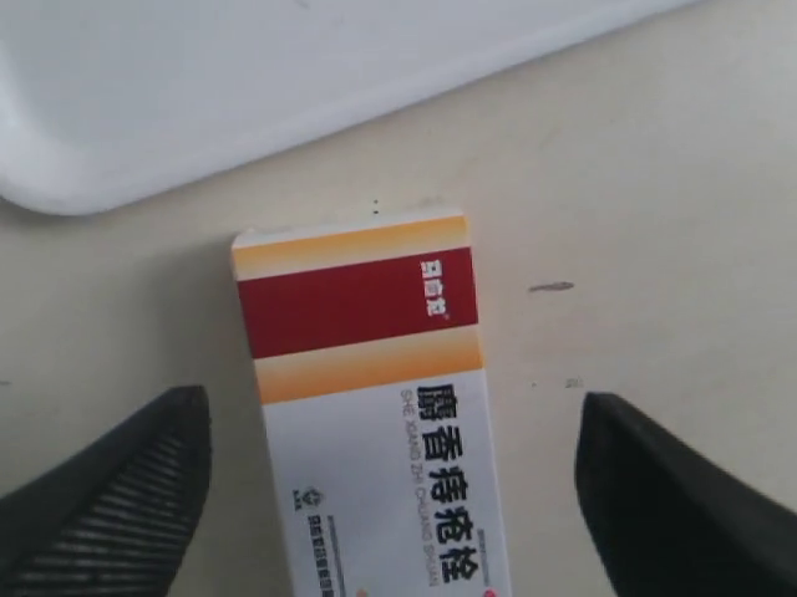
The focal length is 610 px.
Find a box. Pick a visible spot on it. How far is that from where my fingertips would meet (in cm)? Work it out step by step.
Where the fingertips would meet: pixel (404, 434), depth ≈ 12.0 cm
Box: pixel (361, 314), depth ≈ 15.1 cm
Ahead = object depth − fingertip depth = 15.1 − 12.0 = 3.1 cm
Right of the fingertips ≈ -1.0 cm
Down from the fingertips ≈ -2.1 cm
Straight-line distance = √(ahead² + right² + down²) = √(3.1² + (-1.0)² + (-2.1)²) = 3.9 cm
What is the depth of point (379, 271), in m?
0.15
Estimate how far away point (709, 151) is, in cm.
18.3
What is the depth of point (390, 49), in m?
0.17
